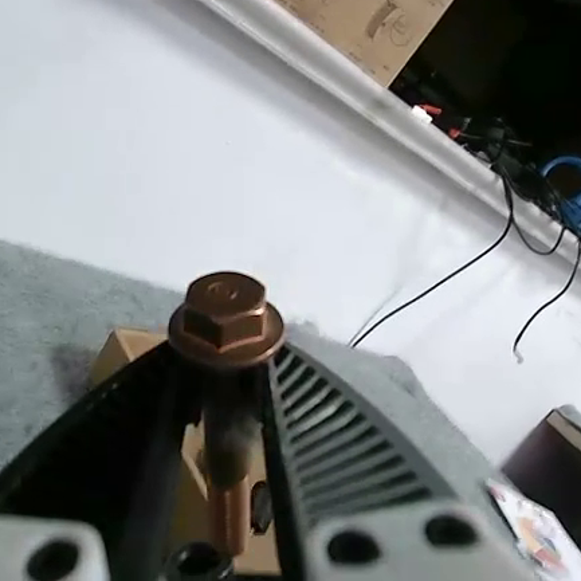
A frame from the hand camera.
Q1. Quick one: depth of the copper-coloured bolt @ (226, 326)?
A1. Approximately 11.4 cm

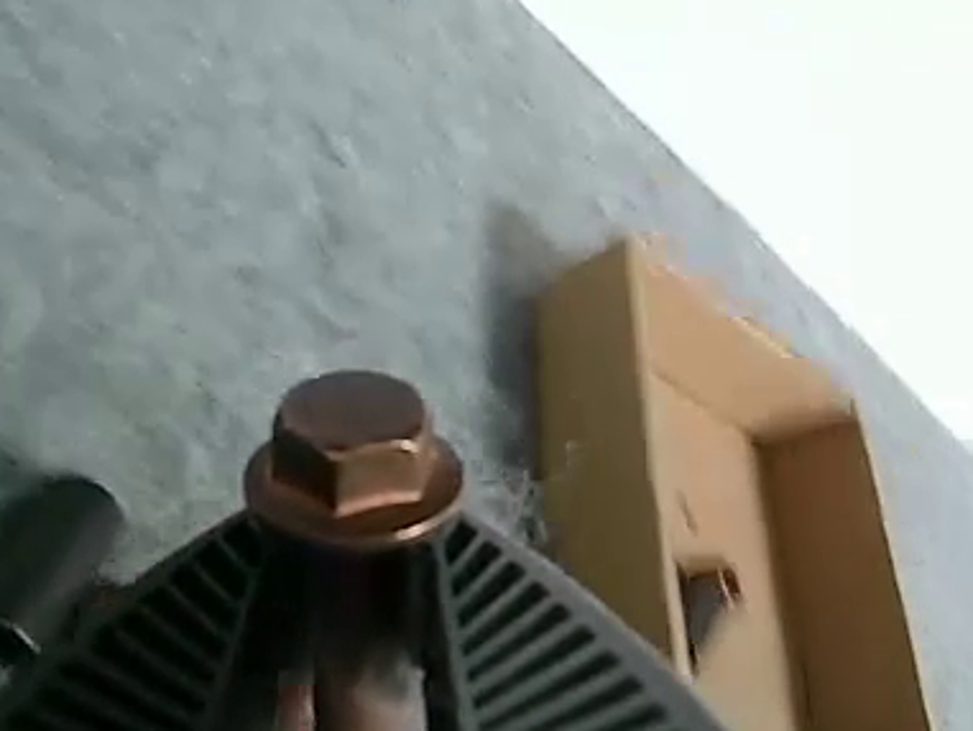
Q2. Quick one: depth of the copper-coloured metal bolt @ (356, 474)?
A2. Approximately 10.7 cm

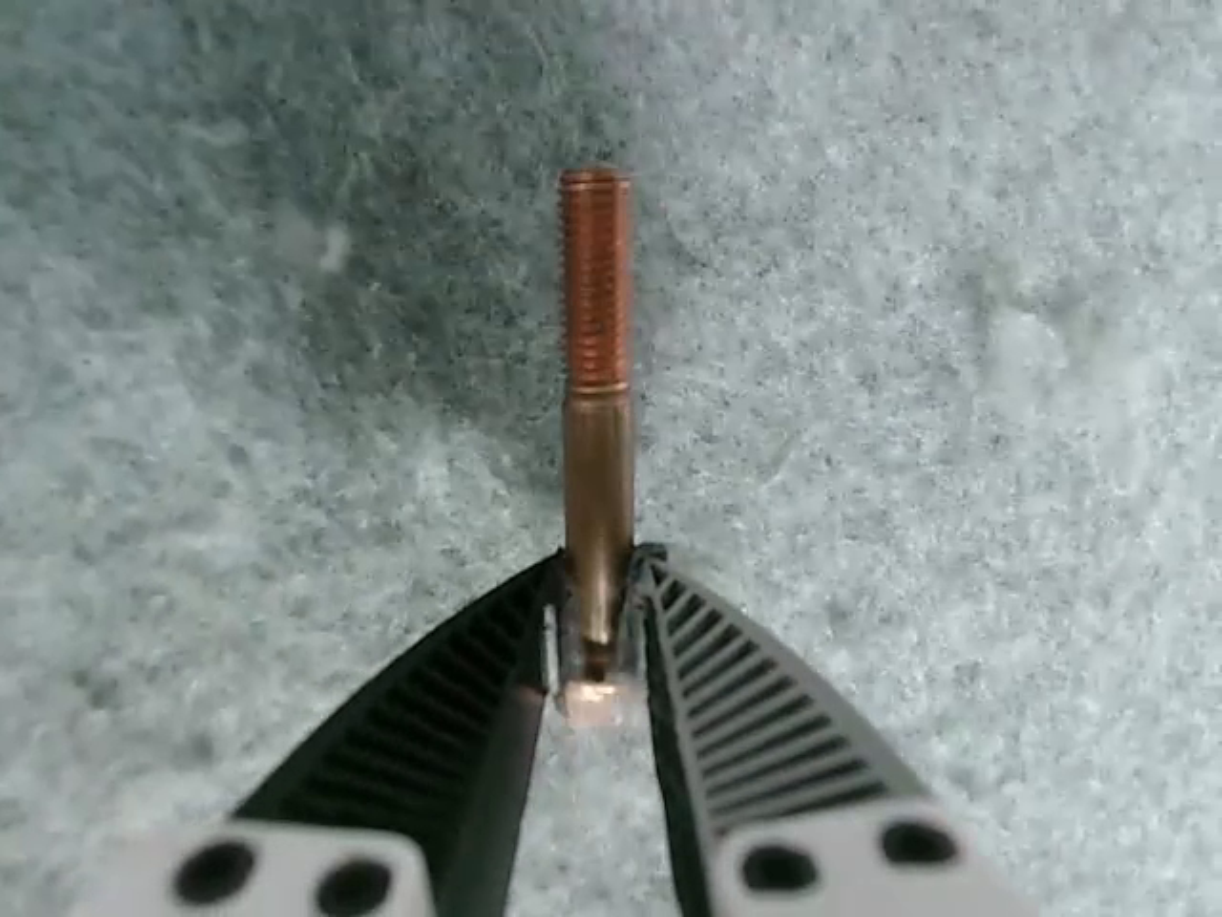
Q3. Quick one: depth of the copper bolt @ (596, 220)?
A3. Approximately 11.5 cm

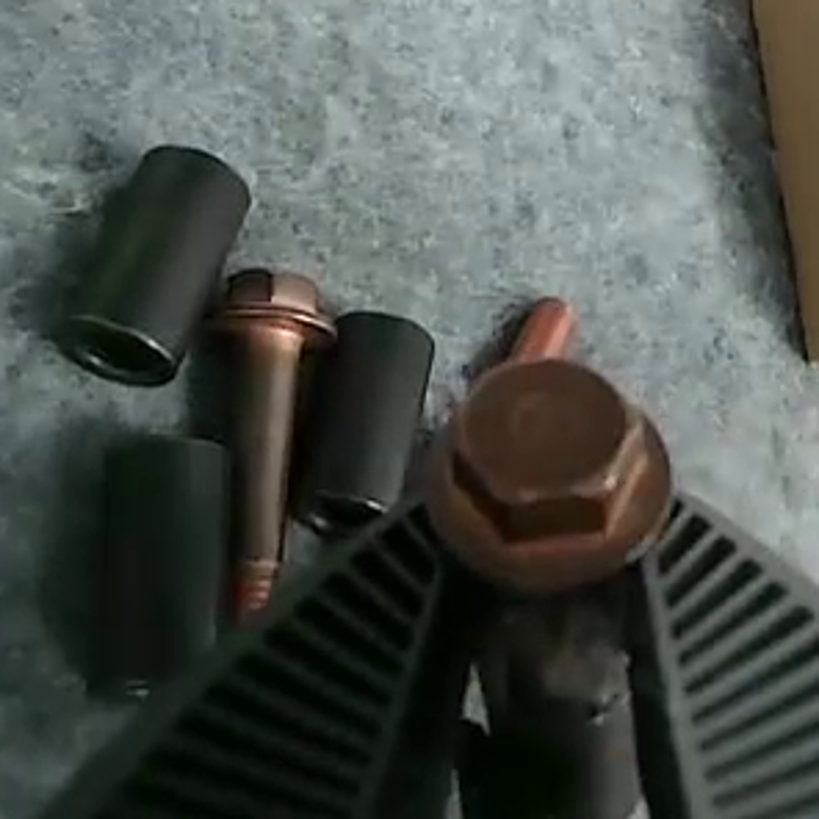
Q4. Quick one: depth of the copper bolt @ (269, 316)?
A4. Approximately 18.7 cm

